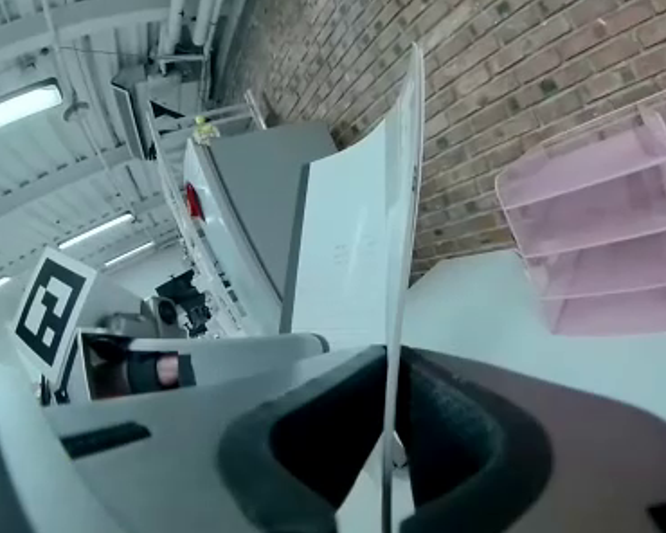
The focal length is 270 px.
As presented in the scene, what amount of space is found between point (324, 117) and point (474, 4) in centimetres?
79.7

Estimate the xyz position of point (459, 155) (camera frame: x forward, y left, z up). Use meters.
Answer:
(0.720, -0.383, 0.334)

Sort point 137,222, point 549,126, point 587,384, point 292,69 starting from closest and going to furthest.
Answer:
point 587,384 → point 549,126 → point 292,69 → point 137,222

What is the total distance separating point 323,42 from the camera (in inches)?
35.43

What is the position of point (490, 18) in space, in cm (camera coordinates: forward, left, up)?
(42.9, -37.3, 61.6)

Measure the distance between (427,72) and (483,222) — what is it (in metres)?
0.511

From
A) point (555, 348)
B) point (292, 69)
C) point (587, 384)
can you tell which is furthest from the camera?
point (292, 69)

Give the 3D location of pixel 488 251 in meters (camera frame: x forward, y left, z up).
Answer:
(0.812, -0.515, 0.038)

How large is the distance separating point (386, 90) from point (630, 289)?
2.938ft

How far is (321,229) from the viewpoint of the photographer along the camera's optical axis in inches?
6.74

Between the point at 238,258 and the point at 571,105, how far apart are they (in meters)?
1.041

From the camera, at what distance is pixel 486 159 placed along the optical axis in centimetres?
65.7

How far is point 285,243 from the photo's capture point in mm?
928

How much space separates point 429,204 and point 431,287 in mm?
303

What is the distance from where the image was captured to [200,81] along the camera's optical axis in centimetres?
177.3

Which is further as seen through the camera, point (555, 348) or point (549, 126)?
point (549, 126)

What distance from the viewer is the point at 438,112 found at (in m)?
0.699

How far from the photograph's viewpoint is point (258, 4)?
1096 mm

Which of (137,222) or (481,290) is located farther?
(137,222)

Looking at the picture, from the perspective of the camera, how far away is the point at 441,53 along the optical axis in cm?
58.2

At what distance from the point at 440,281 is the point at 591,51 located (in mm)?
766

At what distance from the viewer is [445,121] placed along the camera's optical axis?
0.697m

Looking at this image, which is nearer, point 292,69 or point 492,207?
point 492,207
